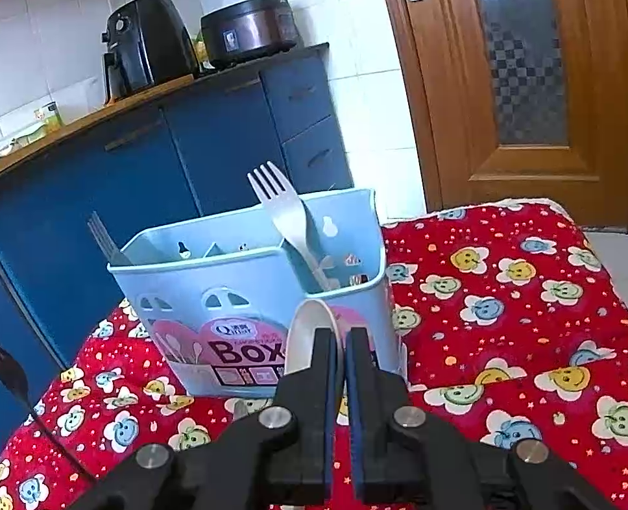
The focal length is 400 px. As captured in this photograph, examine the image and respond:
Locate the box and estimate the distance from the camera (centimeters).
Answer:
(206, 282), 24.0 centimeters

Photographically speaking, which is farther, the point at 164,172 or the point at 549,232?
the point at 164,172

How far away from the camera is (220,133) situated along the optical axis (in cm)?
95.6

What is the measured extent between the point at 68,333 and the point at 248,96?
0.760 metres

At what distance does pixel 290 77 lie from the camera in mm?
1195

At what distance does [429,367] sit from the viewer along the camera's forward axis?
0.955ft

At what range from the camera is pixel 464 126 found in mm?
1267

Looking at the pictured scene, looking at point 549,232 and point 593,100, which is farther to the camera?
point 593,100

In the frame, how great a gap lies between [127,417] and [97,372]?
12.4cm

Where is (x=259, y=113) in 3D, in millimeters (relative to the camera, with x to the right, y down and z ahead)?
(-158, -403, 1081)

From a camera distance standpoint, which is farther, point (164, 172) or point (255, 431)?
point (164, 172)

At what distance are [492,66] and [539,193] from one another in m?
0.482

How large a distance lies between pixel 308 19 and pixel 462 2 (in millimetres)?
569

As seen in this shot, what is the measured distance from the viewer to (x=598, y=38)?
864 mm

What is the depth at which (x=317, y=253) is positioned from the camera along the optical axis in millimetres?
282

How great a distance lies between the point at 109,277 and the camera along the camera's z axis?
71.5 centimetres

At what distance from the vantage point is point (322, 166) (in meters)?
1.397

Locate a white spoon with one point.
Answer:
(305,334)

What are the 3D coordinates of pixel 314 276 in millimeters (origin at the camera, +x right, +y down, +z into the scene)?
(0, 15, 275)
